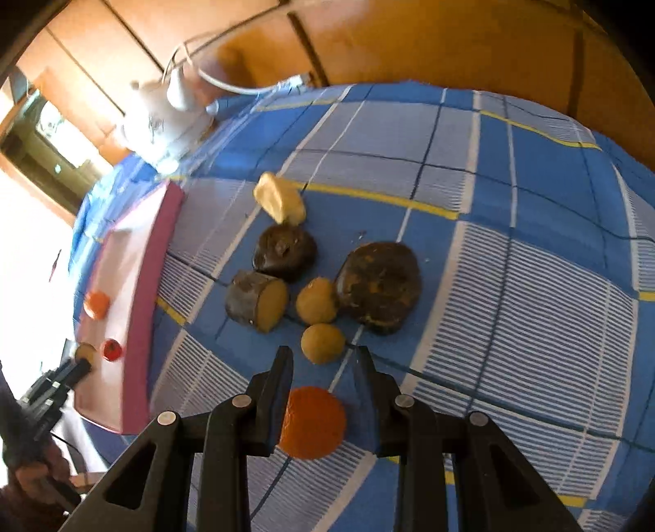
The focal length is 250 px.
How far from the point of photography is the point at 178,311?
0.662 feet

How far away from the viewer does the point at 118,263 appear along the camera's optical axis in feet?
0.962

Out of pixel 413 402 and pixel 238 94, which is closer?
pixel 413 402

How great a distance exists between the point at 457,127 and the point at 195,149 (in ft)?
1.295

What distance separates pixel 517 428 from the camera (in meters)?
0.090

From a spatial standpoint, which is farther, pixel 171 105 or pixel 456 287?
pixel 171 105

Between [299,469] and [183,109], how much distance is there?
47.8cm

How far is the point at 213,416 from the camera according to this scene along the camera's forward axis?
0.212ft

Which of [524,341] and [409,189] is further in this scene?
[409,189]

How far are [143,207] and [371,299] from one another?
0.352 m

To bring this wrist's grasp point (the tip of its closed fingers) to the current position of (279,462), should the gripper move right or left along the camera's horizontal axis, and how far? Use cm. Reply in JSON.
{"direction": "left", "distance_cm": 2.7}

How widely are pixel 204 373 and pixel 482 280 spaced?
0.665 feet

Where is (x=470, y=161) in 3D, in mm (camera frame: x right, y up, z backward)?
(124, 104, -164)

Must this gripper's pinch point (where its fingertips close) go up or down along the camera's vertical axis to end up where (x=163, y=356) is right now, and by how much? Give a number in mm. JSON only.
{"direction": "down", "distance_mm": 27}

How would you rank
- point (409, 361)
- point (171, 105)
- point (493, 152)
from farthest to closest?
point (171, 105) > point (493, 152) > point (409, 361)

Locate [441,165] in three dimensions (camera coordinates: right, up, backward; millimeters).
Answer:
(97, 98, -172)

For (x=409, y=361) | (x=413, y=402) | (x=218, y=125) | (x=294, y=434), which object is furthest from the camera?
(x=218, y=125)

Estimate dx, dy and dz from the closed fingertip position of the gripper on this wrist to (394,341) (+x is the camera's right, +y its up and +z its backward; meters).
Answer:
(0.040, 0.005, -0.008)

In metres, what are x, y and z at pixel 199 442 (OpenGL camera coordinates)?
(-0.038, -0.049, -0.060)

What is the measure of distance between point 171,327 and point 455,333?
224 millimetres

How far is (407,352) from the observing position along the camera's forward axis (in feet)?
0.434

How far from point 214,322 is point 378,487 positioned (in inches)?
6.44

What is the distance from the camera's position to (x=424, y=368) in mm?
125

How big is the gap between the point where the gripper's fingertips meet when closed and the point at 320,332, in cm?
1.3

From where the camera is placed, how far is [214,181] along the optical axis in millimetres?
267

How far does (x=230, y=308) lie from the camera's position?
0.485 feet

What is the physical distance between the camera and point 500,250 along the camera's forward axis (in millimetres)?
132
